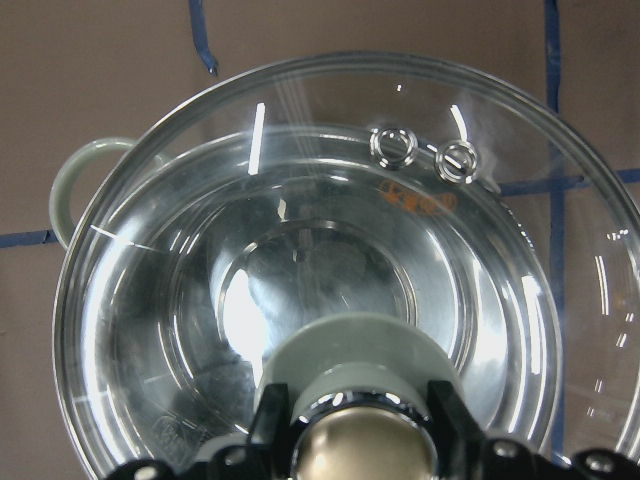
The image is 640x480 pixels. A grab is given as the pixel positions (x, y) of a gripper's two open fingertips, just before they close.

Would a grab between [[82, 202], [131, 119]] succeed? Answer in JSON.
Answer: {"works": false, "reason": "finger_hits_object"}

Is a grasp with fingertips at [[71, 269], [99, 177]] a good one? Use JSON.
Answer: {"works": false, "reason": "finger_hits_object"}

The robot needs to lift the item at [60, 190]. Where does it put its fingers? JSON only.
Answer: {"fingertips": [[33, 186], [168, 169]]}

